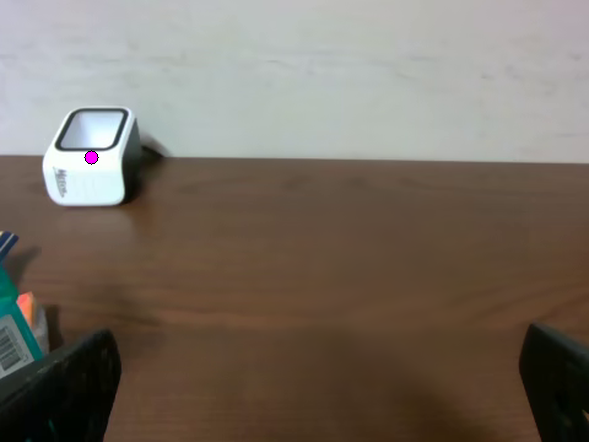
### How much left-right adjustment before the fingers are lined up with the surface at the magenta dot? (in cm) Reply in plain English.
About 24.7cm to the left.

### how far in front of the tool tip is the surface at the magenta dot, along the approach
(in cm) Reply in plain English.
Something like 35.2cm.

